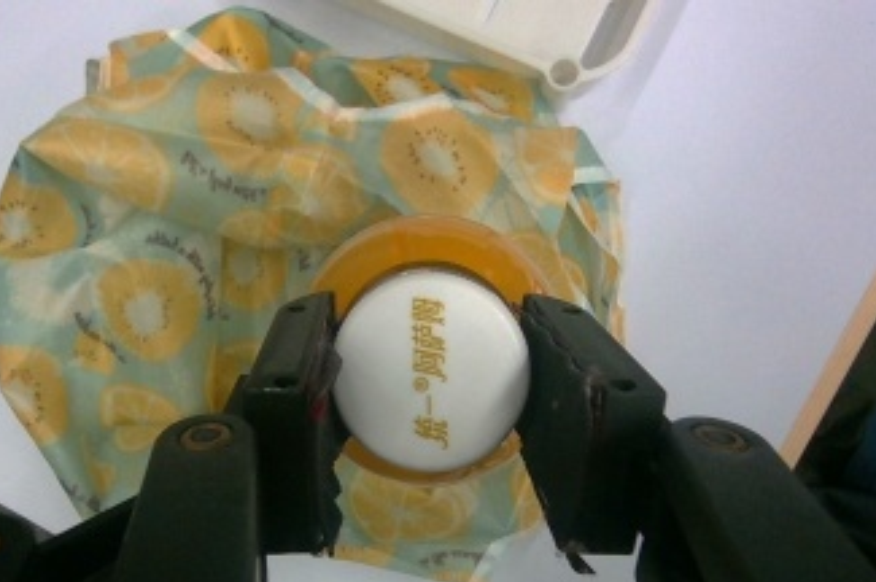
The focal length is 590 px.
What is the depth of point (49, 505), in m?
0.342
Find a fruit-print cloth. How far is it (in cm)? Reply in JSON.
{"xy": [249, 141], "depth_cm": 23.8}
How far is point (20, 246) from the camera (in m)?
0.246
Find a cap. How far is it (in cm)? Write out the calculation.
Location: (432, 383)
Edges: (431, 270), (431, 470)
Apparent size = 470 − 270 = 200 px
Actual size ≈ 3.2 cm
Distance from the camera = focal length × actual size / apparent size = 590 × 3.2 / 200 = 9.4 cm
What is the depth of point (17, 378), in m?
0.246
